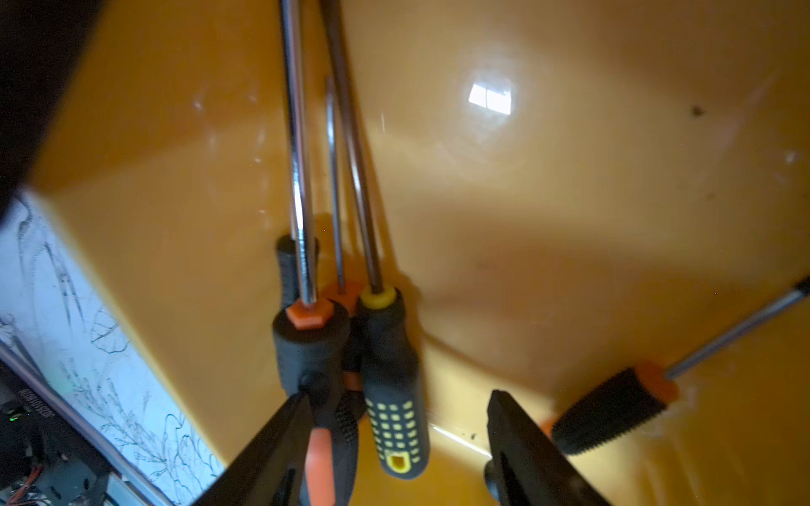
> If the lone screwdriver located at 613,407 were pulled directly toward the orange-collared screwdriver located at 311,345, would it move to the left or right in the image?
left
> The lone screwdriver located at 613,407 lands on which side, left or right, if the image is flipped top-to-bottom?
right
